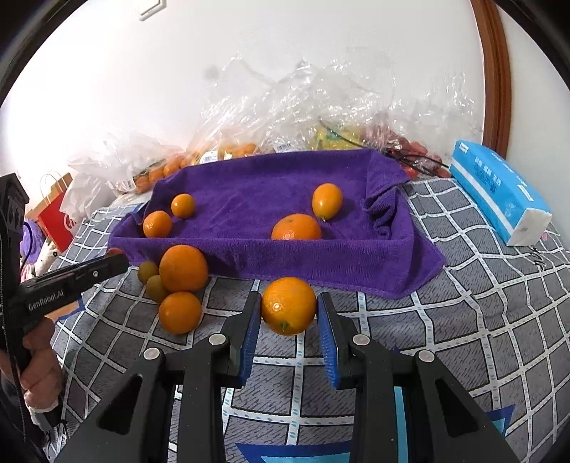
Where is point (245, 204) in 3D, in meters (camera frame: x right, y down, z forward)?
(-0.057, -0.049, 0.278)

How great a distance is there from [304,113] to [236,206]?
211 mm

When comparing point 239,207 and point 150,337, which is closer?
point 150,337

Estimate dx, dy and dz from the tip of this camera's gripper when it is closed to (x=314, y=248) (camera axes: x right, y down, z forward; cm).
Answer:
(1.7, -3.2, 2.7)

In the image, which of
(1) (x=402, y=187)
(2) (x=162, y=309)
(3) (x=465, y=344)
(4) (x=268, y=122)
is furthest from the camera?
(4) (x=268, y=122)

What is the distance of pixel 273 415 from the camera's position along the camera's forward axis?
99 millimetres

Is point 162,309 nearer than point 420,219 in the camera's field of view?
Yes

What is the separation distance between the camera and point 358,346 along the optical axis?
71 millimetres

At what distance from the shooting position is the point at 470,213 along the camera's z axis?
18.6 cm

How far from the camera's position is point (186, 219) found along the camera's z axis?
0.27 meters

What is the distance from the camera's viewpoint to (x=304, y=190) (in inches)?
11.00

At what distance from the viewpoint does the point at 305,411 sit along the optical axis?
9.9cm

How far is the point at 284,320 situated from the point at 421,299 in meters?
0.11

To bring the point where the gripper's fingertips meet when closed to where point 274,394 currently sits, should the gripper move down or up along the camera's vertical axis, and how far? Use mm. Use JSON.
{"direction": "down", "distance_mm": 55}

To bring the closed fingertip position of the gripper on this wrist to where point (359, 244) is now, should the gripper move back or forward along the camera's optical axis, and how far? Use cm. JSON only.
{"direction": "forward", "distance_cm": 2.0}

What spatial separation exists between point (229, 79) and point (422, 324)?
45.0 centimetres

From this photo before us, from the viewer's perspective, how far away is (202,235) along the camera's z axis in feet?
0.79

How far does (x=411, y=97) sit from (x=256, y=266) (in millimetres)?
461

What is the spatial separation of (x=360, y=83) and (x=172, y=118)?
44.8 cm

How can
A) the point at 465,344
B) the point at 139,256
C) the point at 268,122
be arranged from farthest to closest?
1. the point at 268,122
2. the point at 139,256
3. the point at 465,344

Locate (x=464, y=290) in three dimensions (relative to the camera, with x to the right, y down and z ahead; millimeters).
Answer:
(139, 38, 131)

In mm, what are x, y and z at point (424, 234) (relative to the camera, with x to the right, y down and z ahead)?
(134, -8, 188)

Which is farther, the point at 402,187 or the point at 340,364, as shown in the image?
the point at 402,187

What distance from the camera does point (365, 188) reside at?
0.26m

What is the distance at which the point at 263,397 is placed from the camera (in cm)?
10.9

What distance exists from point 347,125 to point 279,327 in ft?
1.05

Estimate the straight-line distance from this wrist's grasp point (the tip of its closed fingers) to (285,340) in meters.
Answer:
0.03
